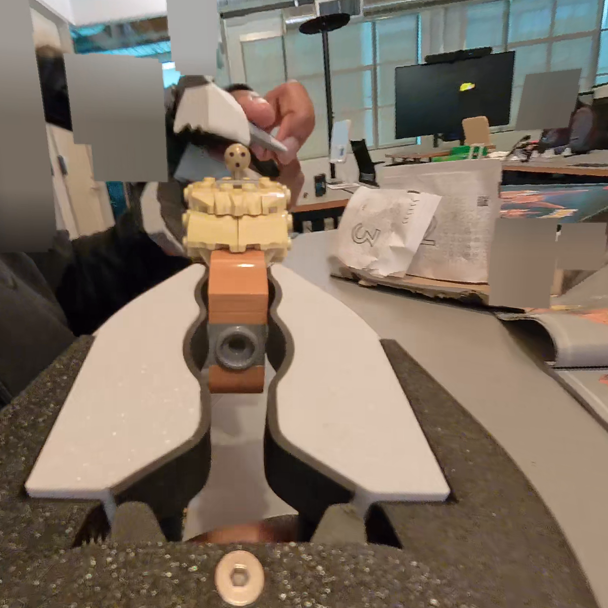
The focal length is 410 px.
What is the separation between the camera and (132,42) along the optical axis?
14.093 feet

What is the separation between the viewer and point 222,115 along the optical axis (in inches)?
7.46

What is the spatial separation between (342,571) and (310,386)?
3.5cm

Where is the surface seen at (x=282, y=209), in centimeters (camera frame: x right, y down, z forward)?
(-0.9, -3.2, 13.8)

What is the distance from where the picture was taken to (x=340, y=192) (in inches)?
89.83

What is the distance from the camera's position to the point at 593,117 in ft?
10.805

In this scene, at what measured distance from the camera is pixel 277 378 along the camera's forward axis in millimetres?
84

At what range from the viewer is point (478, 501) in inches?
2.69

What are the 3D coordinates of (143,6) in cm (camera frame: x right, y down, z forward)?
(-155.3, -284.7, 362.2)

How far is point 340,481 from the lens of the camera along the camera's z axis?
6.7cm

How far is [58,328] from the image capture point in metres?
0.249

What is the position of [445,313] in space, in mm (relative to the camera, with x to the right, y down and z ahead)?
(142, 9, 458)

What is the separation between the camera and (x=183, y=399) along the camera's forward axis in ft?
0.249
